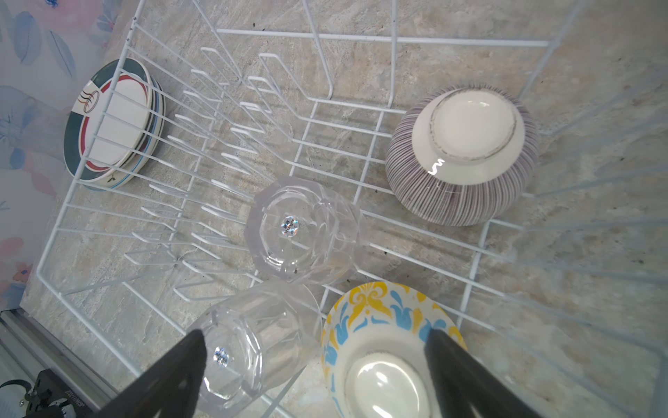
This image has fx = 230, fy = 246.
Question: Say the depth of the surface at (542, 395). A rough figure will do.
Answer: Approximately 0.18 m.

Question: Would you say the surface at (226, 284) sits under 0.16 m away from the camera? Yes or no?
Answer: No.

